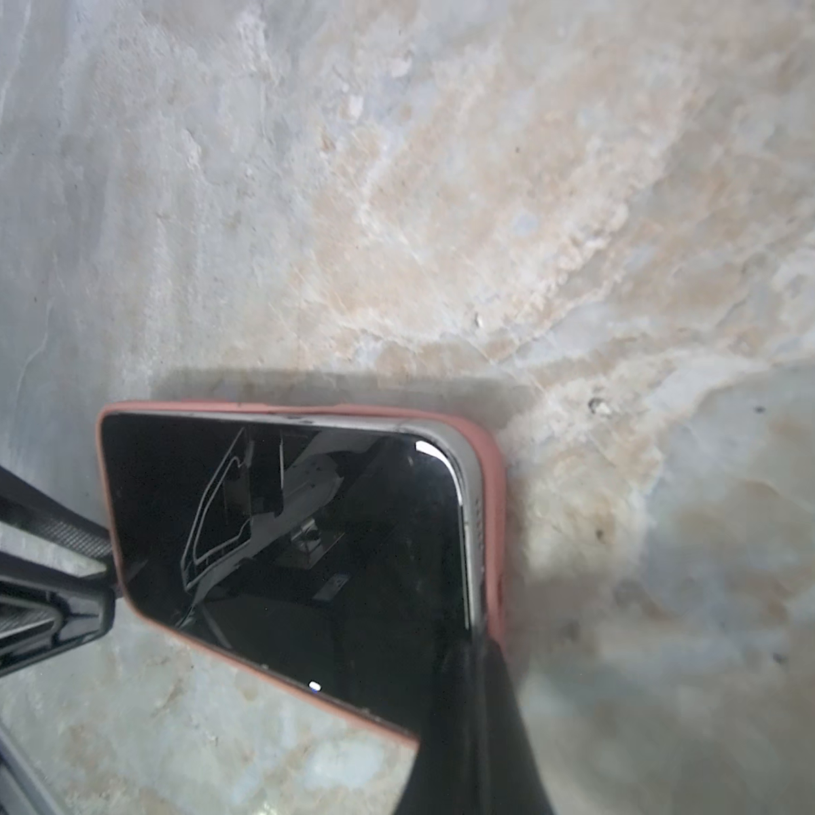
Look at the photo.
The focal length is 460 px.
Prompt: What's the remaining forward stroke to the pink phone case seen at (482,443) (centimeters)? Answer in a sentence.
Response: The pink phone case seen at (482,443) lies ahead of the gripper tips, along the gripper axis, by 2.5 cm.

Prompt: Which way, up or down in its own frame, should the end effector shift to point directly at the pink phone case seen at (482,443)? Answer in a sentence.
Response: In the gripper's frame, pointing straight at the pink phone case seen at (482,443) requires the gripper to move up.

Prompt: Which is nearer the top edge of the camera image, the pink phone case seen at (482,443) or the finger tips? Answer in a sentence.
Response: The pink phone case seen at (482,443) is nearer the top of the camera image than the finger tips.

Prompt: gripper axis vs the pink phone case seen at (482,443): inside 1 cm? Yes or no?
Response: no

